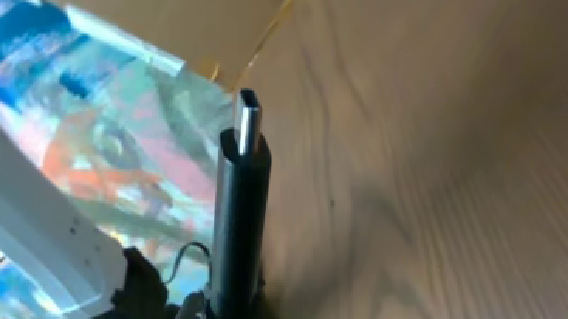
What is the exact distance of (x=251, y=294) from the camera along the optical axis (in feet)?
0.29

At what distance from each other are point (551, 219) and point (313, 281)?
0.21 meters

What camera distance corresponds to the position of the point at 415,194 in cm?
38.3

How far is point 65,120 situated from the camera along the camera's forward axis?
971mm

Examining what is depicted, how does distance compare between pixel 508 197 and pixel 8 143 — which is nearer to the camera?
pixel 508 197

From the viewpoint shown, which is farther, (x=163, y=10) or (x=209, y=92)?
(x=209, y=92)

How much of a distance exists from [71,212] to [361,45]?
345 millimetres

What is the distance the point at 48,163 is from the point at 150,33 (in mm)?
400

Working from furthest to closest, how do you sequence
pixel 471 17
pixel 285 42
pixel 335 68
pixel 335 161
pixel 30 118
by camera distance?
pixel 30 118
pixel 285 42
pixel 335 68
pixel 335 161
pixel 471 17

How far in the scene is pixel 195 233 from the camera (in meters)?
1.17

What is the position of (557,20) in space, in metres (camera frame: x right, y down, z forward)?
(0.169, -0.087, 0.337)

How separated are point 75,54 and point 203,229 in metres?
0.49

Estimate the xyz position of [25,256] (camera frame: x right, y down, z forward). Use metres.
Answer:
(-0.194, 0.073, 0.357)

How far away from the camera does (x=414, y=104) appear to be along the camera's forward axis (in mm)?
430

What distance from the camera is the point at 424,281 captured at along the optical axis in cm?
34.0

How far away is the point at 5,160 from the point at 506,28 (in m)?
0.37

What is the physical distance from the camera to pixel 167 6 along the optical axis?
0.83 metres

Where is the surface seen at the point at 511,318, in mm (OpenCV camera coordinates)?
(116, 82, 279)

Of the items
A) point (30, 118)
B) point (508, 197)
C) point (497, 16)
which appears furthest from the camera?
point (30, 118)

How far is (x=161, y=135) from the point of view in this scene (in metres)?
1.00

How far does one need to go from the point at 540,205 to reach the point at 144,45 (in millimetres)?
732

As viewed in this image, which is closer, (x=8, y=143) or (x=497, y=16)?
(x=8, y=143)

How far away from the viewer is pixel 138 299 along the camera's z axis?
0.43 metres
